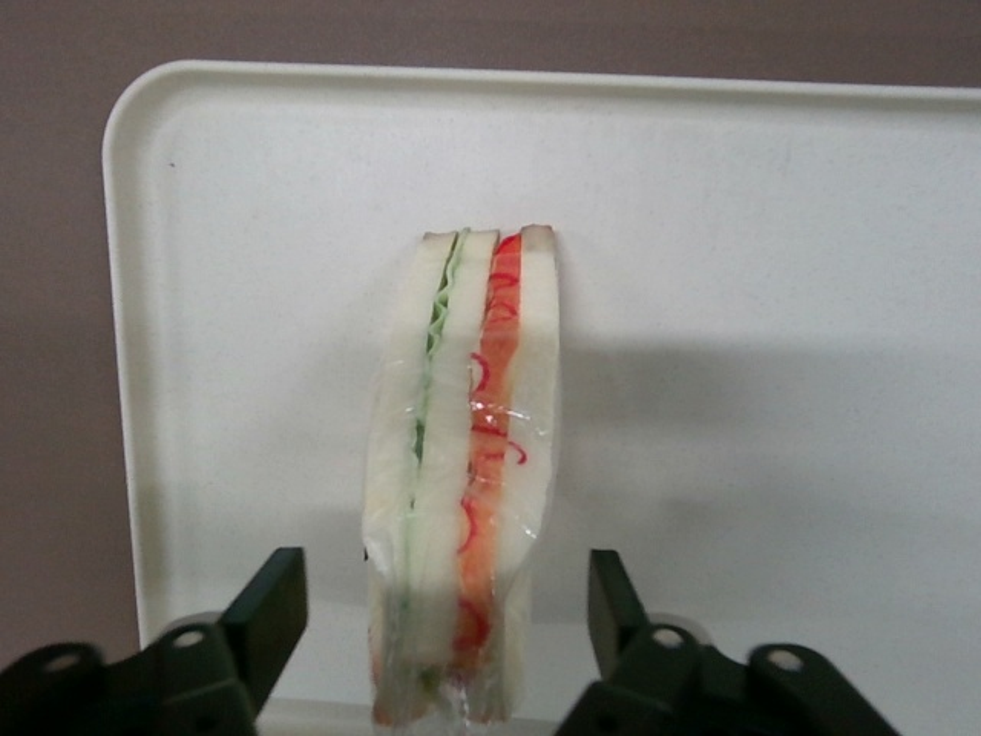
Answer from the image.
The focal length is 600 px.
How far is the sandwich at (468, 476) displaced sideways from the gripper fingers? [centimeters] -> right: 0.6
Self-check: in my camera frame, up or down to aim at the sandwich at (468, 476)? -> up
